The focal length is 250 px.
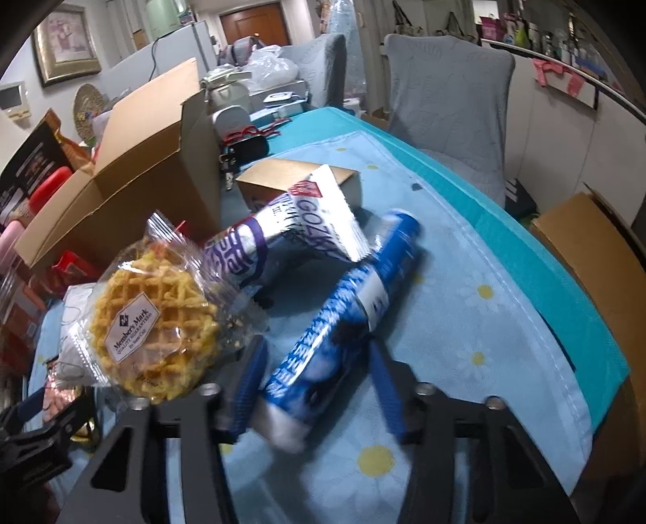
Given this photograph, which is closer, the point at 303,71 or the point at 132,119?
the point at 132,119

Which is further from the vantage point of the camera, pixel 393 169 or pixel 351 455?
pixel 393 169

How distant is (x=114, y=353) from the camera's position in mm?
98

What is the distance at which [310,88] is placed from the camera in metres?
0.557

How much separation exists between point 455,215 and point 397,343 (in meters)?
0.111

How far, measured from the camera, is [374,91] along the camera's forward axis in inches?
58.03

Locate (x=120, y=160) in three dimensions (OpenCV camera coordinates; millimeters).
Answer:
(-322, -189, 278)

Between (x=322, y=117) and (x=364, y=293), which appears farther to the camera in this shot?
(x=322, y=117)

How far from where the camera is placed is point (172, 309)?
113 millimetres

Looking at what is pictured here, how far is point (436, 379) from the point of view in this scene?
0.102 m

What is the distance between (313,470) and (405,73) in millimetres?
940

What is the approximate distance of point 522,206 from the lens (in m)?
0.990

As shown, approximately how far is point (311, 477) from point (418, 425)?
62 millimetres

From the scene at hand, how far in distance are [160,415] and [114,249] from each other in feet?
0.581

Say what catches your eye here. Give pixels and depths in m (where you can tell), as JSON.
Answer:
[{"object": "brown door", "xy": [254, 23]}, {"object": "grey chair", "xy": [447, 101], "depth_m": 0.554}]

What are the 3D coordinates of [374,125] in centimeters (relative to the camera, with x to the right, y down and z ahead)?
(27.4, -72.5, 101.9)

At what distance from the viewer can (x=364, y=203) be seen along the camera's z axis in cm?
19.6

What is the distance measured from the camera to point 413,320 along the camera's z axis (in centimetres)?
12.5
